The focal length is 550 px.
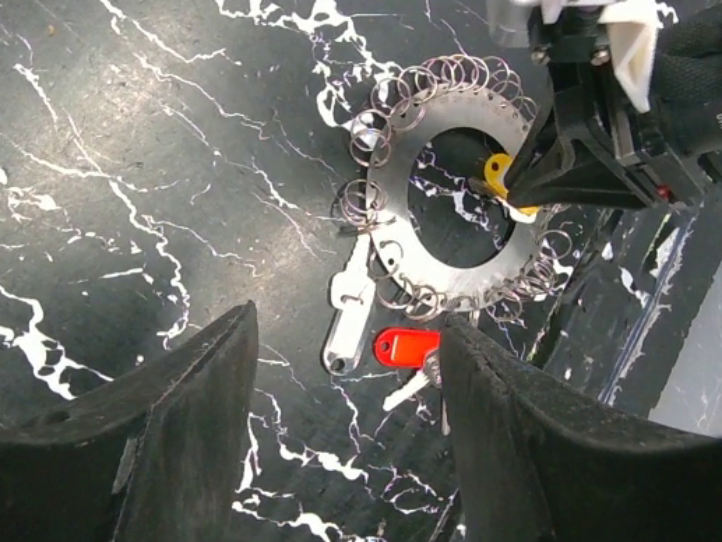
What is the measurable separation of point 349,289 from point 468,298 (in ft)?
0.271

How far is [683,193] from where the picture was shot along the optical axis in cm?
25.1

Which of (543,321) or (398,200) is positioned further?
(543,321)

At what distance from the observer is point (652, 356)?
42.9cm

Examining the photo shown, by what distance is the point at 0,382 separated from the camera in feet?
0.756

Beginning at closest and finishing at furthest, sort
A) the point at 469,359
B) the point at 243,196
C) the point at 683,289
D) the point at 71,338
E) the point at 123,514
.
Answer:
the point at 123,514
the point at 469,359
the point at 71,338
the point at 243,196
the point at 683,289

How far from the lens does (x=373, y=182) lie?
306mm

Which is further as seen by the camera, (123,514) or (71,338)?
(71,338)

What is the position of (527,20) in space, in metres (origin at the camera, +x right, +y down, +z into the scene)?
(0.056, -0.084, 0.181)

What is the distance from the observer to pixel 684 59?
0.211 m

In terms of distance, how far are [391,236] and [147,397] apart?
9.34 inches

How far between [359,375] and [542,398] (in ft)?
0.755

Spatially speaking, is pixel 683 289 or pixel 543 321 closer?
pixel 543 321

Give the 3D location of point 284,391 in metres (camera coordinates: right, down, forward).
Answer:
(-0.041, 0.064, 0.291)

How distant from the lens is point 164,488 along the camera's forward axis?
79 mm

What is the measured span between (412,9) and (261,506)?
0.292 metres

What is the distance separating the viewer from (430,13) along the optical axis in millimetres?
325

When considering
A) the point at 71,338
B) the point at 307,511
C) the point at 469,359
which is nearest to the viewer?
the point at 469,359

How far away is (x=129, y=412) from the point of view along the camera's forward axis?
78 mm

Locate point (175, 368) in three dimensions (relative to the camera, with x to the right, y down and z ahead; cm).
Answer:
(-3.4, 1.8, 9.9)

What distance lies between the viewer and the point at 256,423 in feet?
0.933

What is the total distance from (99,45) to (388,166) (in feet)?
0.519

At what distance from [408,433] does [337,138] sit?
0.578 feet
